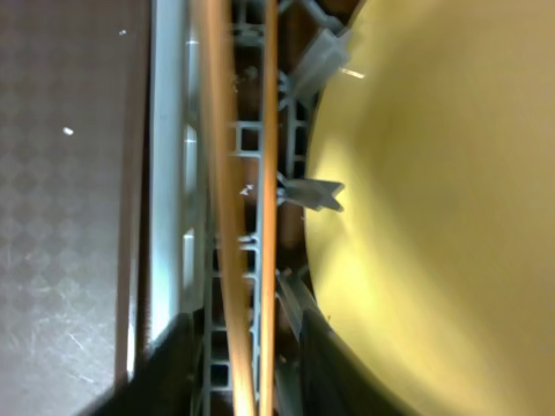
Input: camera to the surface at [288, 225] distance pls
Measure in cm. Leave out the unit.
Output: 21.6
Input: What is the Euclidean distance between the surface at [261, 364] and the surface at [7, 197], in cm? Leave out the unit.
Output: 17.2
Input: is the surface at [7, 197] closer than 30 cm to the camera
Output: Yep
